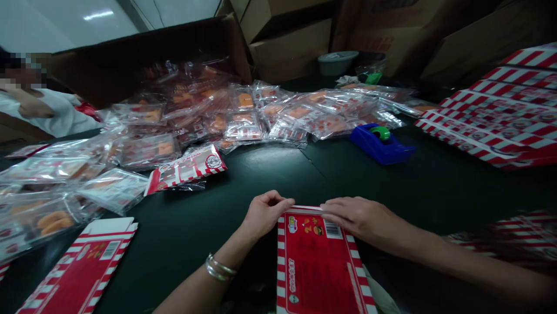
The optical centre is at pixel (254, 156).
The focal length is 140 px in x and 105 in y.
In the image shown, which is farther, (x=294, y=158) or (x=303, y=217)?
(x=294, y=158)

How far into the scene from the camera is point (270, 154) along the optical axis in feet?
1.524

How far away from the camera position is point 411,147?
32.1 cm

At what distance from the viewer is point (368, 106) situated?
0.493 m

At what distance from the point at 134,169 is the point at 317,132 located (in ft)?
2.237

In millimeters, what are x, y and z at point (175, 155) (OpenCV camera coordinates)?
(-299, -4, 516)

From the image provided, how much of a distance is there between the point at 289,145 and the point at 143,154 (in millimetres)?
538

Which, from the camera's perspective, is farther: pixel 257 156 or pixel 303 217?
pixel 257 156

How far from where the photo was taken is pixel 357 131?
407mm

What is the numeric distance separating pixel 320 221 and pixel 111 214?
0.546m

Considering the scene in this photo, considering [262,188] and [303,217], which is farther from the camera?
[262,188]

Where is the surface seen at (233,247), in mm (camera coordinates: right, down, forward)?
(-34, 186, 210)

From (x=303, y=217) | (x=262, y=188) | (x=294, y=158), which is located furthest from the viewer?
(x=294, y=158)

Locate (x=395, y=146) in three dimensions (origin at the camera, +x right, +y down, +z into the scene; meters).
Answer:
(0.339, -0.031, 0.333)

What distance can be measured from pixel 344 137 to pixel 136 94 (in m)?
0.955

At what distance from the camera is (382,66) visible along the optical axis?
639mm

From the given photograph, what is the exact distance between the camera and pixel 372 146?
0.374 meters

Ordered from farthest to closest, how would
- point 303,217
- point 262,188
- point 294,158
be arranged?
point 294,158 > point 262,188 > point 303,217

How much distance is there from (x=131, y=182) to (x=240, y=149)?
39.0cm

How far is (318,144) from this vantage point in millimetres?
456

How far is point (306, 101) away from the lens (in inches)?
21.49

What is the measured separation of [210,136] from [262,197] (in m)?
0.432

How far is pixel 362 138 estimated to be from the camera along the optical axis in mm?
396
